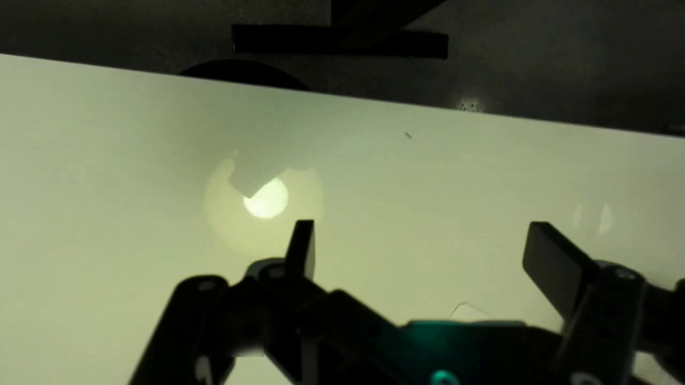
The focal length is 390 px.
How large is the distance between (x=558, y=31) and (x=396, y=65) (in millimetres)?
564

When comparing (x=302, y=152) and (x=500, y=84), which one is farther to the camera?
(x=500, y=84)

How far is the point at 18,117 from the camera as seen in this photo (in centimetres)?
36.0

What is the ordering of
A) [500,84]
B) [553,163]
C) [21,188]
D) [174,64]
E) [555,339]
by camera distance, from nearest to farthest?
[555,339] → [21,188] → [553,163] → [174,64] → [500,84]

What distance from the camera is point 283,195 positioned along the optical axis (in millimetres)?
427

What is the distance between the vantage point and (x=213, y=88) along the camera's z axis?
1.291 feet

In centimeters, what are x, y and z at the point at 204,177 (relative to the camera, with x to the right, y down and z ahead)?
(-14.5, -1.7, 40.5)

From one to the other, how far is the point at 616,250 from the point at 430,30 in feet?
2.860

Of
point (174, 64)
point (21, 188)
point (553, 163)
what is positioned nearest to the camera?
point (21, 188)

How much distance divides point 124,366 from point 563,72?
1.434 meters

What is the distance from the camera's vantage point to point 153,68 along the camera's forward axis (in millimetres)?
1078

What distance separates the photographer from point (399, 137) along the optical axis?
445mm

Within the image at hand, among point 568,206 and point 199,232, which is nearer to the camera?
point 199,232

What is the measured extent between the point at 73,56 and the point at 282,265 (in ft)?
3.990

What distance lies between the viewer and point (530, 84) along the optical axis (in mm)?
1288

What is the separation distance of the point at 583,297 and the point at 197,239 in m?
0.384

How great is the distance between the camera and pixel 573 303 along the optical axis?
0.126 m

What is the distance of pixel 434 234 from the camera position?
0.475 m

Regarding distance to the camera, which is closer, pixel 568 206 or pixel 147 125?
pixel 147 125

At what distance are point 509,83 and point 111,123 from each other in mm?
1207

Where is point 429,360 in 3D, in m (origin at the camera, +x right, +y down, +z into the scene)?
(0.016, 0.031, 0.073)

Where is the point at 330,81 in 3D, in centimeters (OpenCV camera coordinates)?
(-4.3, -33.3, 115.5)

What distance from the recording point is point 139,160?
0.389m
